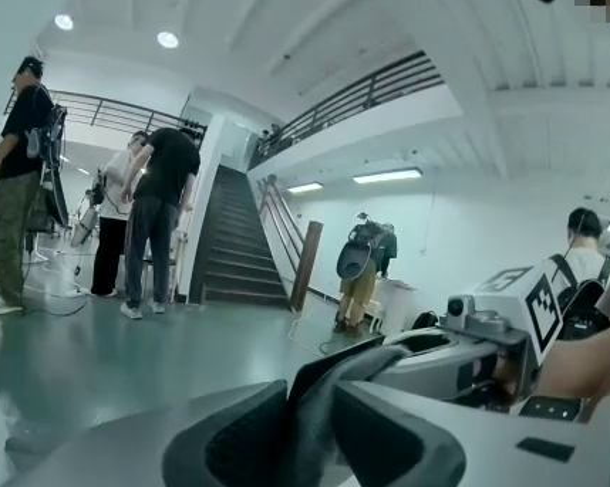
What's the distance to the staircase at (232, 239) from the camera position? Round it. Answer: 3.3 m
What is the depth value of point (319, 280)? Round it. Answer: 4.3 m
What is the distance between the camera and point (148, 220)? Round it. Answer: 1.4 m
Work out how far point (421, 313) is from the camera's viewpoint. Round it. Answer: 2.6 m
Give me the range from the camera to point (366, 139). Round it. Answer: 2.5 m
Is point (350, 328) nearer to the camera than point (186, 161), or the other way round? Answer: point (186, 161)
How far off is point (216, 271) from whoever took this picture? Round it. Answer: 2.6 m
